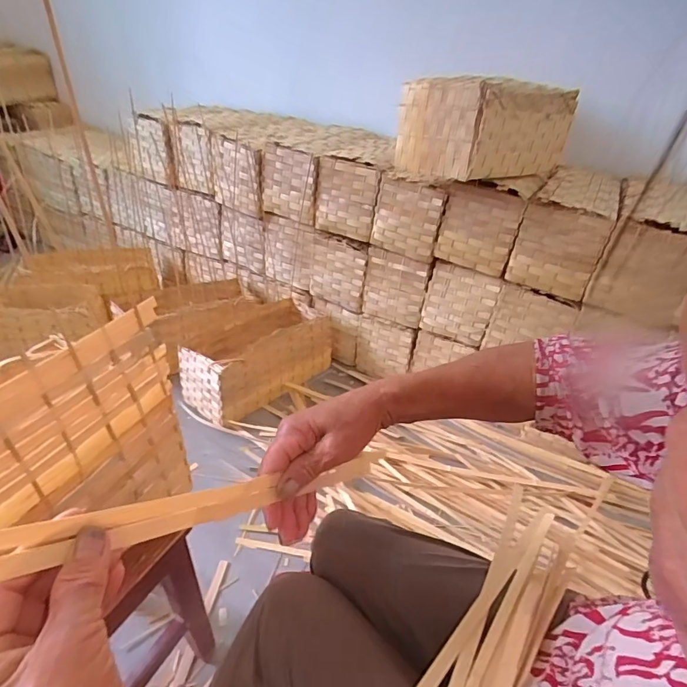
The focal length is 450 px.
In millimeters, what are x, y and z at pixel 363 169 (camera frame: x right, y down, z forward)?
(51, -450, 1157)

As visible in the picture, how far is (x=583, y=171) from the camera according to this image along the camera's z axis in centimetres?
117.6

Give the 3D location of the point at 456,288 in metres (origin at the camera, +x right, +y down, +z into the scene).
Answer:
(0.299, -0.146, 1.189)

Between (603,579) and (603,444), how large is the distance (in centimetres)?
73.6

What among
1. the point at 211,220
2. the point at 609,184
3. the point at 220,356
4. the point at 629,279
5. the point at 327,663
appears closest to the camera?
the point at 327,663

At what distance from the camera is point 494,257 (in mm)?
1098

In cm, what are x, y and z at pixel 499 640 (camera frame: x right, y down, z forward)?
(14.1, 26.9, 40.5)

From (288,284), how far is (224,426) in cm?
51.9

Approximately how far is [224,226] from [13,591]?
136.8 cm

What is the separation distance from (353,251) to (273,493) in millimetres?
982

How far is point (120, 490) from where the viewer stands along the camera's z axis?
1.557ft

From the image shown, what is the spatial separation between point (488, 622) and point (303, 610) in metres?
0.177

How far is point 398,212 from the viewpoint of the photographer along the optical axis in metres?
1.144

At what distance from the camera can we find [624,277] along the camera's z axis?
96.5 cm

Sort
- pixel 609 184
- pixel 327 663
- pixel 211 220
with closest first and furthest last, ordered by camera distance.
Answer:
pixel 327 663 → pixel 609 184 → pixel 211 220

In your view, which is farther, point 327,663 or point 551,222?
point 551,222

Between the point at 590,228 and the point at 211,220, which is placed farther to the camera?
the point at 211,220

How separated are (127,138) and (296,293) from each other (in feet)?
2.541

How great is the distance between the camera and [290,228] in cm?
135.4

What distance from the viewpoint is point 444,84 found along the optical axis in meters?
0.903

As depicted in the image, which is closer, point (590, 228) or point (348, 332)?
point (590, 228)

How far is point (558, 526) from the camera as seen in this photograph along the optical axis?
1021 millimetres

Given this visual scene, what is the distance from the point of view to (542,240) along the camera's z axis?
1.023 metres
